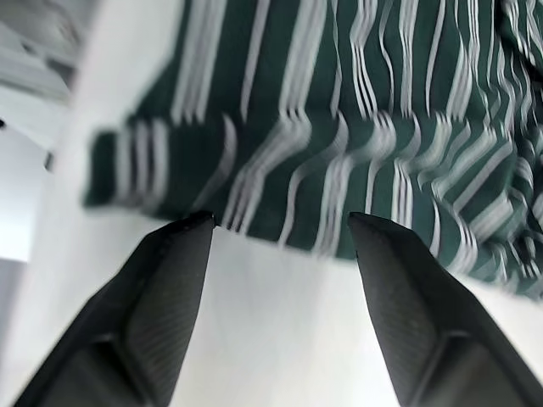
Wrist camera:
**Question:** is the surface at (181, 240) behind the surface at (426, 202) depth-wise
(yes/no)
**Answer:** no

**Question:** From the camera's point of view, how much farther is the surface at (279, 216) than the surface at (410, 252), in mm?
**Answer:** around 42 mm

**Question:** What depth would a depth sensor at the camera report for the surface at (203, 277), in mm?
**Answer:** around 83 mm

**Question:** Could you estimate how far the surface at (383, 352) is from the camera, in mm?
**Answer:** around 75 mm

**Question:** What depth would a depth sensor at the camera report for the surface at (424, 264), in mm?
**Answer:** around 61 mm

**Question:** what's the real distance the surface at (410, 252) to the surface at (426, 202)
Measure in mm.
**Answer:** around 78 mm

